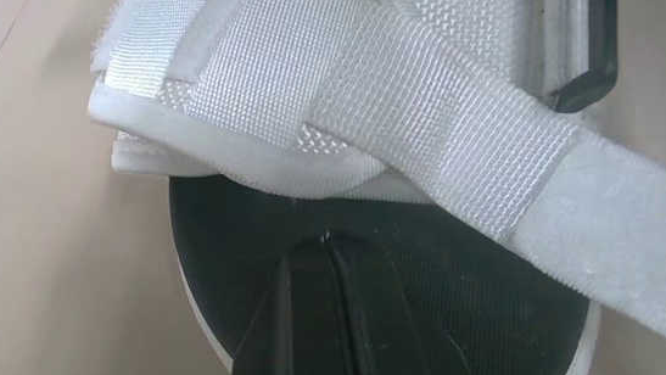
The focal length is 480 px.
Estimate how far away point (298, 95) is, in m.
0.087
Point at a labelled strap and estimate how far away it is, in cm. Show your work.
Pixel: (575, 202)
Endpoints: (485, 233), (557, 115)
Apparent span = √((557 − 485)² + (233 − 115)²) = 138 px
Actual span ≈ 2.2 cm
Depth = focal length × actual span ÷ apparent span = 480 × 2.2 ÷ 138 = 7.7 cm
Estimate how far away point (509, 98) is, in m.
0.078
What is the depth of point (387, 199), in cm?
9.7
